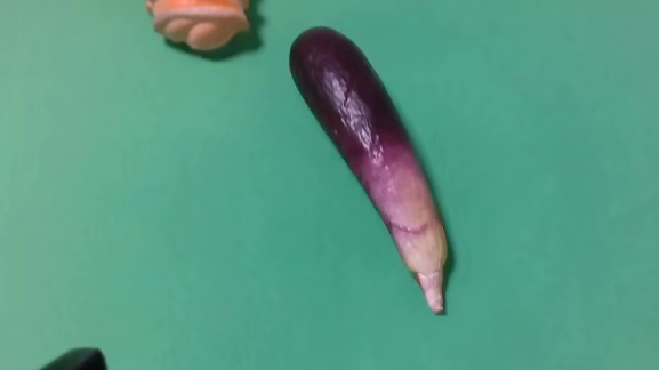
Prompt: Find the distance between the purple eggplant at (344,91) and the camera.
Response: ~31.1 centimeters

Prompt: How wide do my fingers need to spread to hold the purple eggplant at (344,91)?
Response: ~2.8 centimeters

